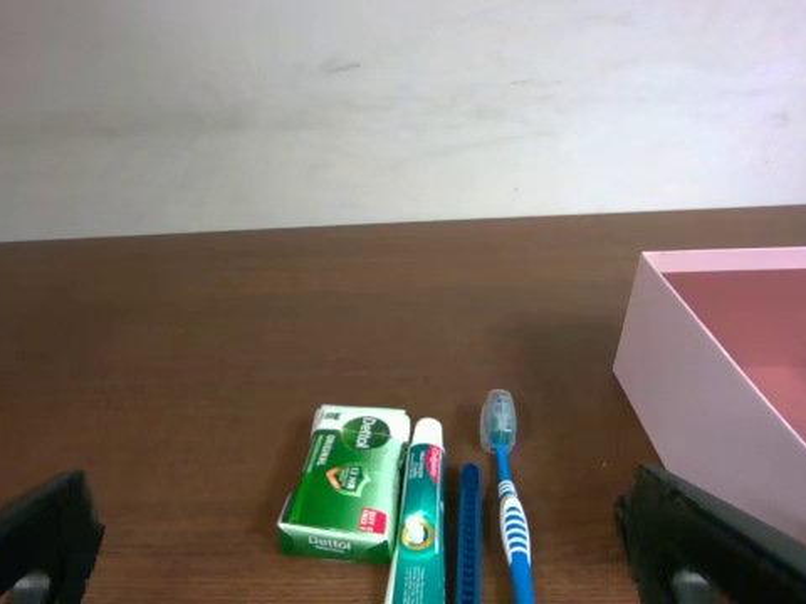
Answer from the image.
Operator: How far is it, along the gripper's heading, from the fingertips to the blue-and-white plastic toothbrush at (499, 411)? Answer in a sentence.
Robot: Counting only the direction the gripper points, the blue-and-white plastic toothbrush at (499, 411) is ahead of the jaw tips by 19.3 cm.
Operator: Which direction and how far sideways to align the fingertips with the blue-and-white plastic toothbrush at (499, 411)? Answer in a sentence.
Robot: The arm's lateral step to align the jaws with the blue-and-white plastic toothbrush at (499, 411) is 8.1 cm to the right.
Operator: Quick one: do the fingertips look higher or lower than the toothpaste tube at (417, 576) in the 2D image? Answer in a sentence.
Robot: The fingertips are higher in the 2D image.
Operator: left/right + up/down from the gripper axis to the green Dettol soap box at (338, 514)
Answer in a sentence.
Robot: It's 1.2 cm to the left and 13.6 cm down in the gripper's frame.
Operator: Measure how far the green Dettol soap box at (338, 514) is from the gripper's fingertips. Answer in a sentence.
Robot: The green Dettol soap box at (338, 514) is located 18.3 cm from the end effector's fingertips.
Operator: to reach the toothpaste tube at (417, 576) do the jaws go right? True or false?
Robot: true
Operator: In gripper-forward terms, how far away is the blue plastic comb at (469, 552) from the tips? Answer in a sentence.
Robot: Ignoring sideways offset, the blue plastic comb at (469, 552) is ahead of the fingertips along the tool axis by 11.4 cm.
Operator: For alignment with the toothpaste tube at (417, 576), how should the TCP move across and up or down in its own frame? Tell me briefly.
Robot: Shift 2.5 cm to the right and 14.9 cm down.
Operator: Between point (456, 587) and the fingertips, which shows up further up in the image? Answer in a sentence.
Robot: The fingertips are further up in the image.
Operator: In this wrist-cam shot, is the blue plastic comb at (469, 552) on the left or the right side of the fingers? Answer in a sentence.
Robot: To bring the tool in line with the blue plastic comb at (469, 552), nudge it right.
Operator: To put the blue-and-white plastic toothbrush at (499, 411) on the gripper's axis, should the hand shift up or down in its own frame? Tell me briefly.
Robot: It's down.
